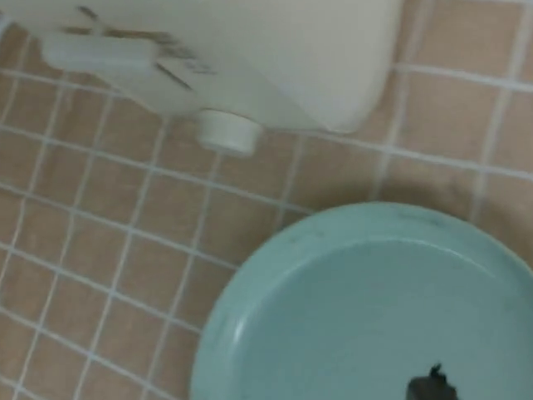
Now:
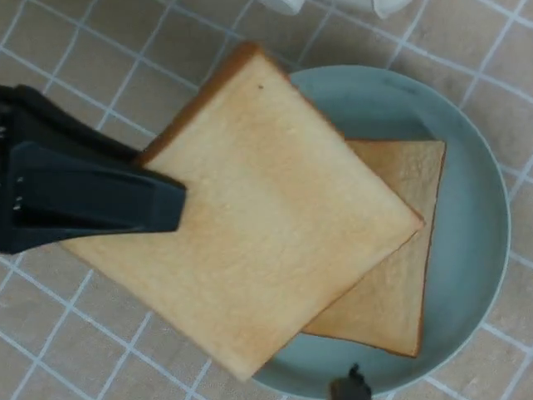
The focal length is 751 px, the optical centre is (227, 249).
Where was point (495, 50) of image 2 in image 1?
[497, 132]
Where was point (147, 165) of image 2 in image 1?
moved
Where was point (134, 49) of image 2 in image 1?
[121, 225]
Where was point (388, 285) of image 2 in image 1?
out of view
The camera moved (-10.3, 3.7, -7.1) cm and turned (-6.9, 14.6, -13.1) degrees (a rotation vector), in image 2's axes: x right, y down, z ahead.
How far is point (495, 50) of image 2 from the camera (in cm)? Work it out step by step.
Match in image 1: (497, 132)
Lens distortion: small
Without the rotation = (497, 132) rotated by (6.9, -14.6, 13.1) degrees = (328, 89)
Disparity in x = 328 - 495 = -167 px
Pixels from centre = 328 - 227 = 101 px
Depth = (focal length * move right - pixels from centre * move ahead) / disparity = (751 * (-10.3) - 101 * (-7.1)) / (-167) = (-7735.3 - (-717.1)) / (-167) = -7018.2 / (-167) = 42.0 cm
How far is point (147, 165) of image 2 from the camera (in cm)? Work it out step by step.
Match in image 1: it moved, so can't triangulate
Estimated depth ~ 31.0 cm
